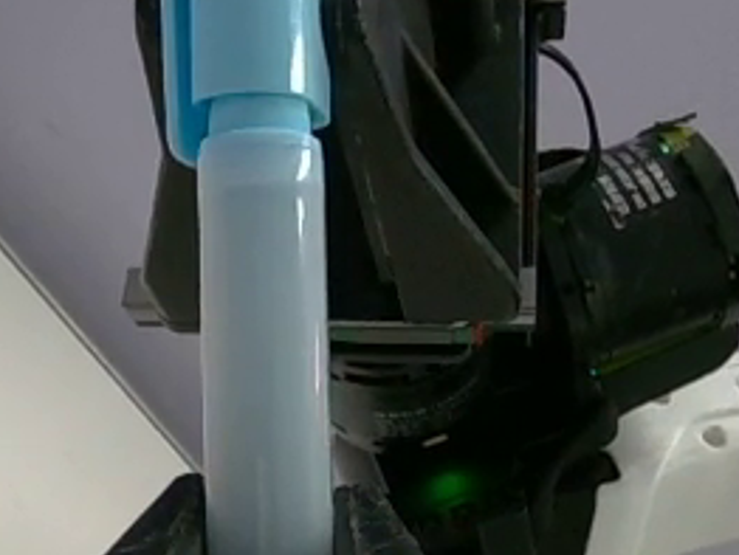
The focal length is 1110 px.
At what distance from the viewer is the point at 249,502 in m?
0.119

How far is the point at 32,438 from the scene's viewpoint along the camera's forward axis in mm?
650

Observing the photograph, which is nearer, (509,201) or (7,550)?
(509,201)

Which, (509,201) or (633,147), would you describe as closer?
(509,201)

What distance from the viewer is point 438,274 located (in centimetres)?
18.6

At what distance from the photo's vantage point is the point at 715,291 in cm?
29.9

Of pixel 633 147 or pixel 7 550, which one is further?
pixel 7 550

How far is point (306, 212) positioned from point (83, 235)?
0.761 m

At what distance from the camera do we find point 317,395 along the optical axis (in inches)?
4.88

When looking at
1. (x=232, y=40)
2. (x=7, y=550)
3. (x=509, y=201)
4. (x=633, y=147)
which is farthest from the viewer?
(x=7, y=550)

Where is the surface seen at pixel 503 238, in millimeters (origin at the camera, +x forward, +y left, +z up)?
(202, -24, 7)

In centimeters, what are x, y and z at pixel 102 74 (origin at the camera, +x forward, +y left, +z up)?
(84.1, 20.2, 15.2)

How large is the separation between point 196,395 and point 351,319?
0.650m

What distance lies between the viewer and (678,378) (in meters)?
0.321

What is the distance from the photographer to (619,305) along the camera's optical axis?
29.1 centimetres

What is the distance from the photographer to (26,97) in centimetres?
85.6

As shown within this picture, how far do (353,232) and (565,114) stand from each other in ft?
1.925

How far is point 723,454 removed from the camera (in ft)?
1.123

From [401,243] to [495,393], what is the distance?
0.484 ft

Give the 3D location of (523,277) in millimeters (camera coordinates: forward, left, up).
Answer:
(212, -29, 0)

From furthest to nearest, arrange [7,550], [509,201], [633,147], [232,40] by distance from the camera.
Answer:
[7,550] > [633,147] > [509,201] > [232,40]

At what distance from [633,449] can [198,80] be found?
23.7 centimetres

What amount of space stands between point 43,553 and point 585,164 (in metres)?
0.403
